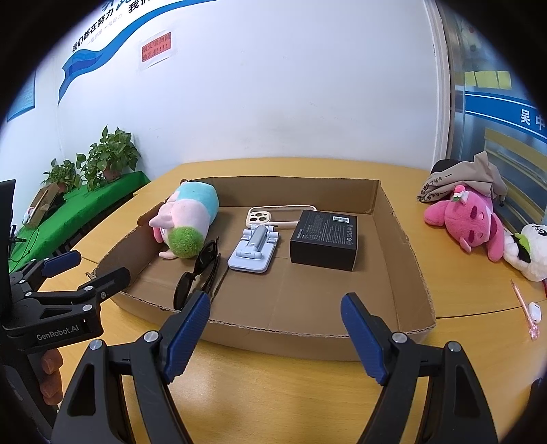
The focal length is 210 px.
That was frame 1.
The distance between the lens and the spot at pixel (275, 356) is 213 mm.
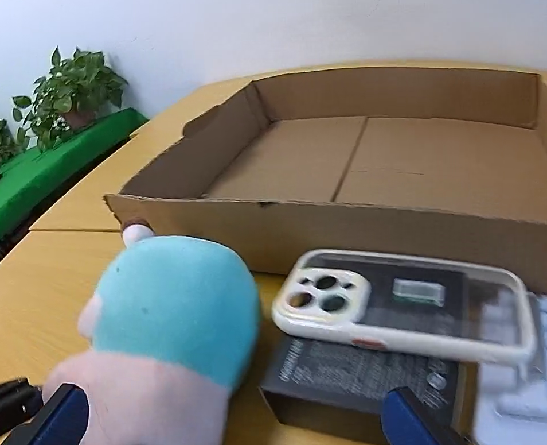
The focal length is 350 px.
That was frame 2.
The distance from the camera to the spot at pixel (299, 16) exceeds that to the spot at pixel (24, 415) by 726 mm.
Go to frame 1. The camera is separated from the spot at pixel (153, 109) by 855 mm.
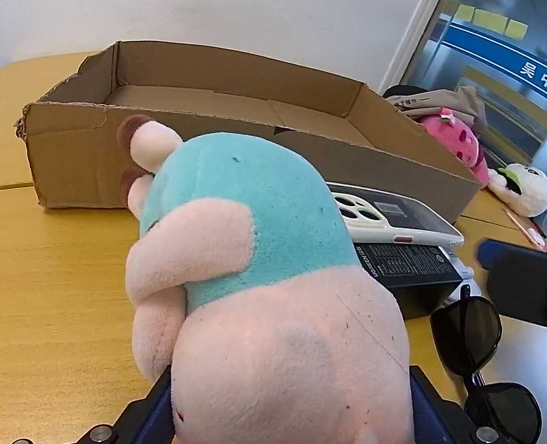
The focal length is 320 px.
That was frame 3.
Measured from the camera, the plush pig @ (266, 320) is 80 mm away.
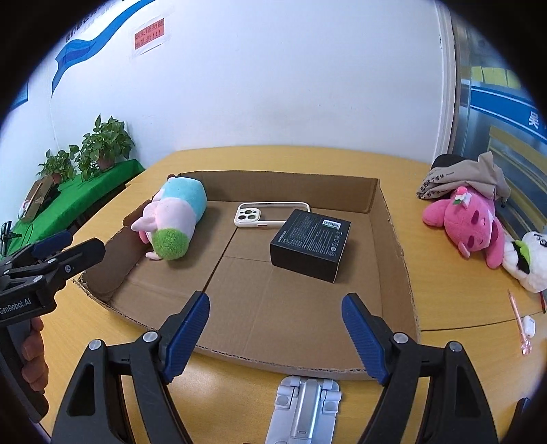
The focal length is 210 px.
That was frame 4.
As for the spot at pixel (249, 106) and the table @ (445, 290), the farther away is the spot at pixel (249, 106).
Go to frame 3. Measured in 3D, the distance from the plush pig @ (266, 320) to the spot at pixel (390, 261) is 139 mm.
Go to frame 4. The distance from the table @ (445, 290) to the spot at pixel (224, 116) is 985 mm.
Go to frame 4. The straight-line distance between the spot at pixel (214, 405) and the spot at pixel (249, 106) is 956 mm.
